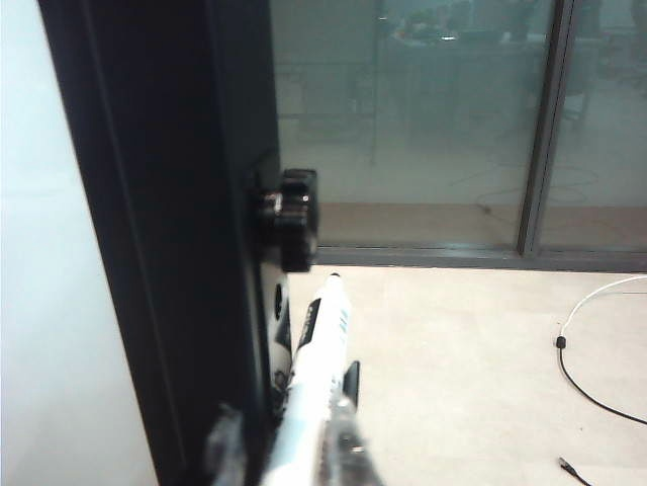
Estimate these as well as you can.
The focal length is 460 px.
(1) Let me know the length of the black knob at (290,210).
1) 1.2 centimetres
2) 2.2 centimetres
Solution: 2) 2.2 centimetres
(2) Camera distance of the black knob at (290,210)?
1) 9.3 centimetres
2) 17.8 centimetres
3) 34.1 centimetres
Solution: 1) 9.3 centimetres
